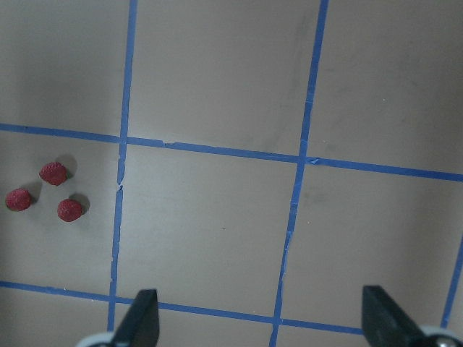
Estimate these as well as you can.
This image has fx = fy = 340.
Question: Is the strawberry near [18, 200] positioned less than 20 cm from the arm's fingertips? Write 1 for yes and 0 for no.
Answer: 0

